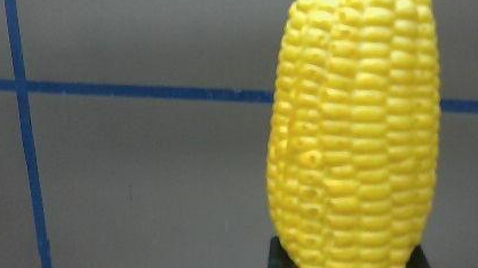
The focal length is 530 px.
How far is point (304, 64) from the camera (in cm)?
13.9
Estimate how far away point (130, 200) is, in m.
0.418
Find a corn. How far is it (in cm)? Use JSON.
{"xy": [352, 145], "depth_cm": 13.4}
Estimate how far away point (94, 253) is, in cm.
43.6
